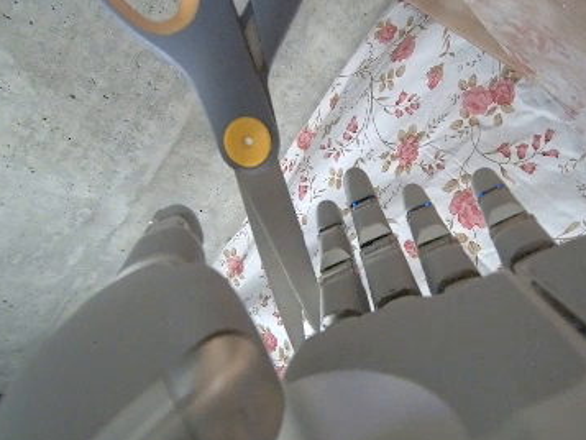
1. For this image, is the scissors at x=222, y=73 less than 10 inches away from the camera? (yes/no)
yes
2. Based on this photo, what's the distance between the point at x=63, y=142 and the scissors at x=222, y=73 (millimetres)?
roughly 883 millimetres
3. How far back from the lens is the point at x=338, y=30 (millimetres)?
roughly 940 millimetres
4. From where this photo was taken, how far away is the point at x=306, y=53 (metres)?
roughly 0.955 metres
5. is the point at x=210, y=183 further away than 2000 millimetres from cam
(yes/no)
no
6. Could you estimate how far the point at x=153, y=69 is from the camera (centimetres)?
roughly 84.8 centimetres
